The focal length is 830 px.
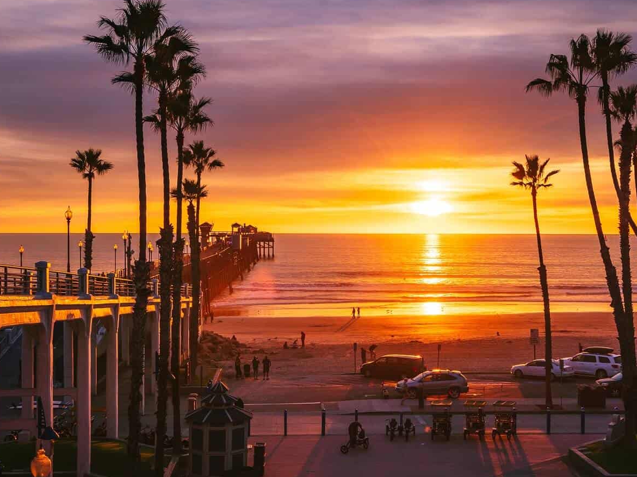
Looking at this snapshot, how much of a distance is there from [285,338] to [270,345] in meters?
6.12

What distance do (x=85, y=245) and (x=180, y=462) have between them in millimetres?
44309

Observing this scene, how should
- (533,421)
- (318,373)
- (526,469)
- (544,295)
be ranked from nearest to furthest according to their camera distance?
(526,469), (533,421), (544,295), (318,373)

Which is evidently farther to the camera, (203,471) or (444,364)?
(444,364)

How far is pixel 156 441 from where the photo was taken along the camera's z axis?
75.0 feet

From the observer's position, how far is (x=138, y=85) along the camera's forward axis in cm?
2193

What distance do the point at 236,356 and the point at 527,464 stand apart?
3444 cm

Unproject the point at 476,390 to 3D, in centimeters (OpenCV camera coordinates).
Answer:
(853, 822, 4469)

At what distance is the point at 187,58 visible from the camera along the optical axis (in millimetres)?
28726

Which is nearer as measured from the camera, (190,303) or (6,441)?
(6,441)

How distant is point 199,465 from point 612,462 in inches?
494

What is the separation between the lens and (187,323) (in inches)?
2326

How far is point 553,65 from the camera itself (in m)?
29.0

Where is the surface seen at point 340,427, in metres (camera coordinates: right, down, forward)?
(0.89, 7.70, 33.75)

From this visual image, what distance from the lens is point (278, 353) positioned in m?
61.0

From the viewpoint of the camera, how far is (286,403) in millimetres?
39430

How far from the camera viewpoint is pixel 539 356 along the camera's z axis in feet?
192

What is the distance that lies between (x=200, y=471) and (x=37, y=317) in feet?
25.6

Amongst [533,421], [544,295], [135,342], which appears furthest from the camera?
[544,295]

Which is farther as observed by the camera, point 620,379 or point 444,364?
point 444,364

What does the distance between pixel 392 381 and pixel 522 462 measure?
68.4 ft

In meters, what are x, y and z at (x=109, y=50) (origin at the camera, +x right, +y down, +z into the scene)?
(-5.44, -4.90, 21.95)

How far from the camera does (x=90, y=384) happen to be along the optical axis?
87.8 feet
